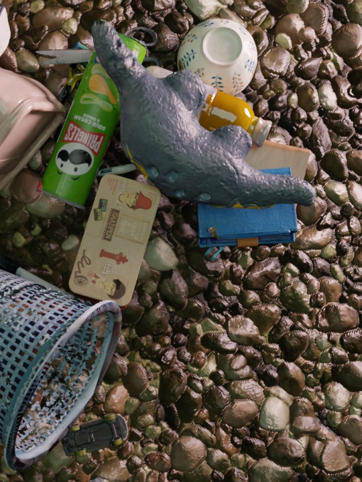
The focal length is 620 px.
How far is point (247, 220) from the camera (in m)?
0.82
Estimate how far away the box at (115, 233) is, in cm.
83.8
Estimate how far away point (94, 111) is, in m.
0.80
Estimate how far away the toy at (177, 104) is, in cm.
78.5
